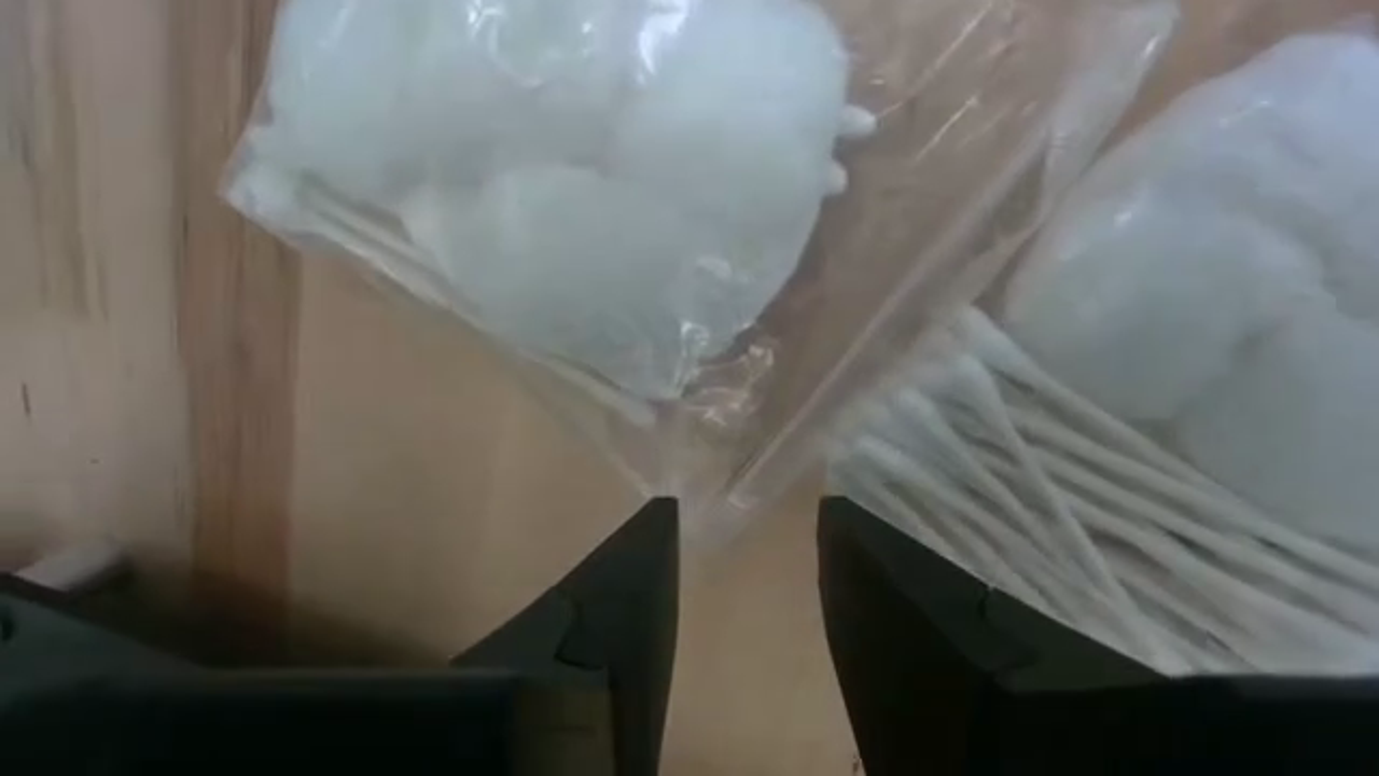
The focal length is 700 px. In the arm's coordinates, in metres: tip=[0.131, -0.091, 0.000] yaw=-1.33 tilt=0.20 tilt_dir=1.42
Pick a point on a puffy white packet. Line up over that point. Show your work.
Puffy white packet: at (556, 154)
Going straight down, the gripper lands at: (766, 480)
Gap right in the picture ≈ -0.034 m
Gap up in the picture ≈ 0.055 m
Picture right, in the arm's axes = (cos(yaw), sin(yaw)) = (cos(-1.33), sin(-1.33)) = (0.238, -0.971)
Picture up, in the arm's axes = (-sin(yaw), cos(yaw)) = (0.971, 0.238)
Move = gap right × picture right + gap up × picture up = -0.034 × (0.238, -0.971) + 0.055 × (0.971, 0.238) = (0.045, 0.046) m
New position = tip + move = (0.131, -0.091) + (0.045, 0.046) = (0.176, -0.045) m
Distance to move = √(0.045² + 0.046²) = 0.064 m
Lined up to begin with (within 0.02 m)? 0.064 ≥ 0.02, so no
